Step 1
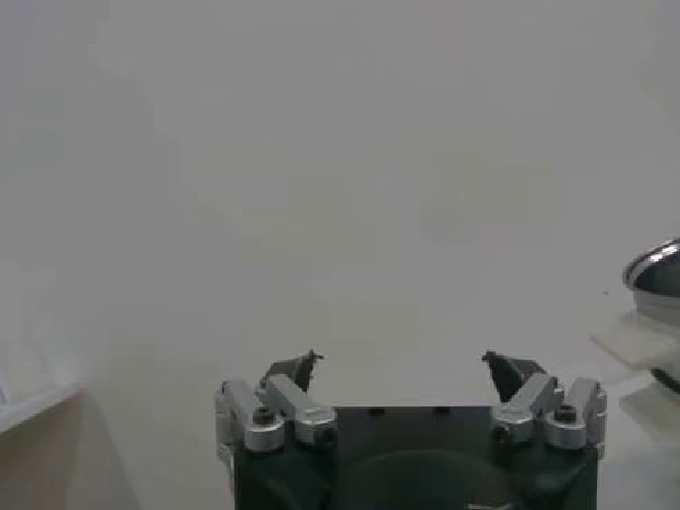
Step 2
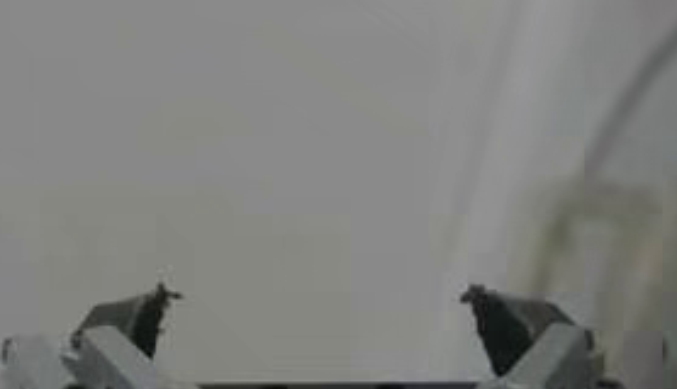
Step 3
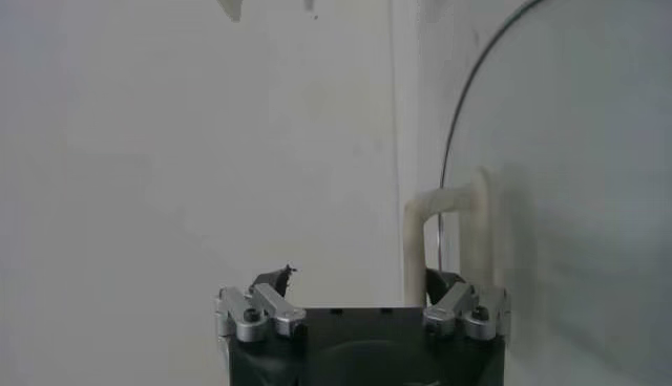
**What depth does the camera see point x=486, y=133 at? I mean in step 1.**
60.5 cm

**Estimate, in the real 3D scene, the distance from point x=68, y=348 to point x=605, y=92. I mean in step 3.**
70.3 cm

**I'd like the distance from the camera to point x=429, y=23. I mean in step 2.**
54.9 cm

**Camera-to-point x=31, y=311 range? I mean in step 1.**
67.1 cm

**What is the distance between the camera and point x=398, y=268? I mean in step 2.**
58.2 cm

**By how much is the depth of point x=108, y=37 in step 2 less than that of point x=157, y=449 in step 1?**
17.0 cm

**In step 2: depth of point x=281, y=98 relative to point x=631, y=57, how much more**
17.7 cm

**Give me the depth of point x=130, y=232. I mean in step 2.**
54.6 cm

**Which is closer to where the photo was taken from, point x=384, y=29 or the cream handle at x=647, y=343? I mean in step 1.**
The cream handle at x=647, y=343

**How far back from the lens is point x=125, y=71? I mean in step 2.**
52.5 cm

